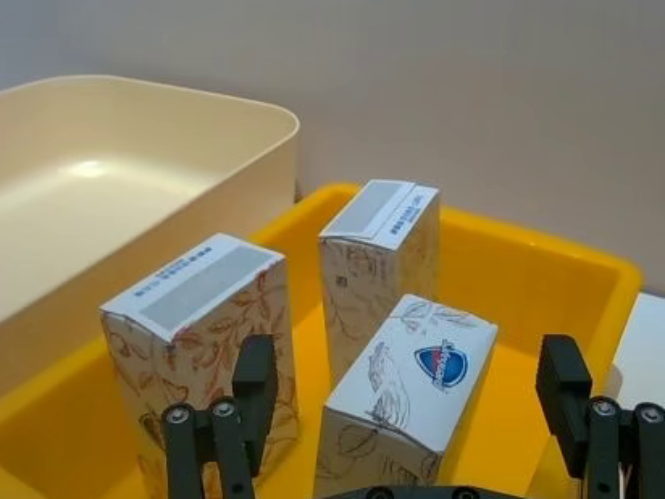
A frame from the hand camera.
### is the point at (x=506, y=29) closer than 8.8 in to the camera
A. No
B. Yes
A

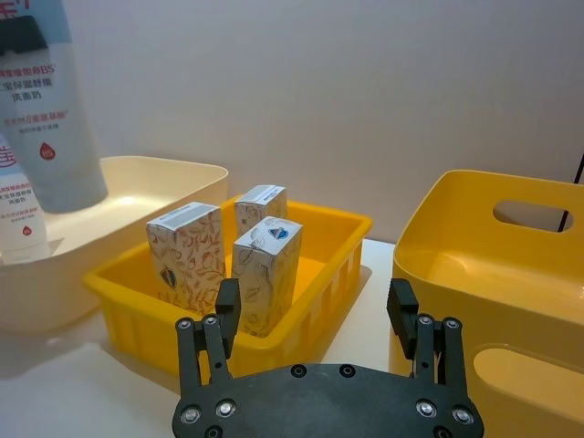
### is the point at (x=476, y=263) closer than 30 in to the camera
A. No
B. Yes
B

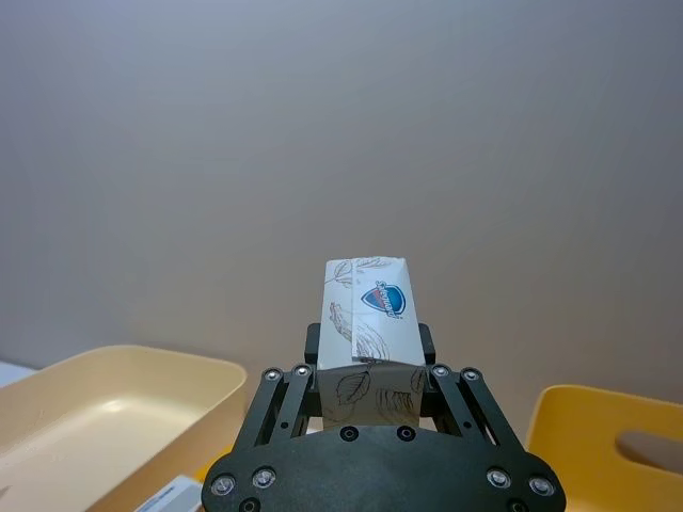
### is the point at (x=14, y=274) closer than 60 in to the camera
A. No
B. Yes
B

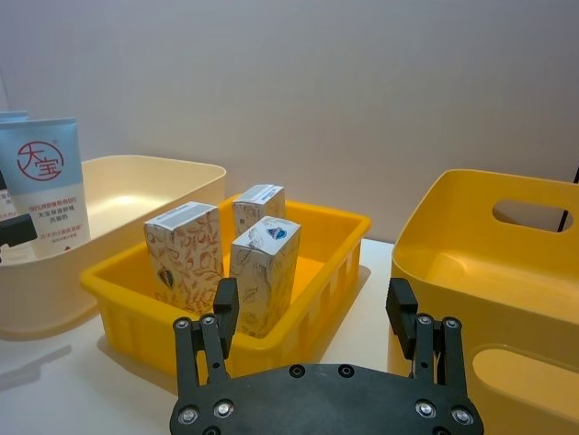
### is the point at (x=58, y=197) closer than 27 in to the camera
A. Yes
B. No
A

